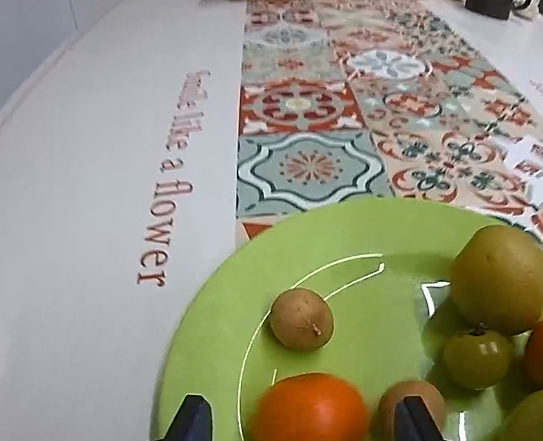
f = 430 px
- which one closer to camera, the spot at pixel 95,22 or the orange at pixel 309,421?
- The orange at pixel 309,421
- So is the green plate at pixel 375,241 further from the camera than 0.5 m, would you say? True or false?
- False
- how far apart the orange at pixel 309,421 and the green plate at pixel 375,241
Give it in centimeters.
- 11.0 cm
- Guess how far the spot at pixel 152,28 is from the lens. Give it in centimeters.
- 56.1 cm
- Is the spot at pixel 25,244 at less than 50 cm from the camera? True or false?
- True
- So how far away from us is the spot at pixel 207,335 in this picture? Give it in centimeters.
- 17.3 cm
